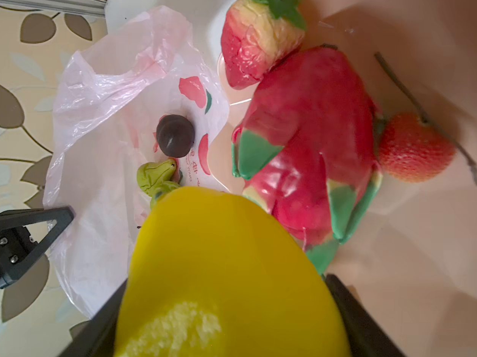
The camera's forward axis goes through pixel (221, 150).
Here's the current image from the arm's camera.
> Please provide the camera-relative position of the green pear as an (x, y, z) triple in cm, using the convention x right, y up, z backward.
(-12.6, -4.6, -44.6)
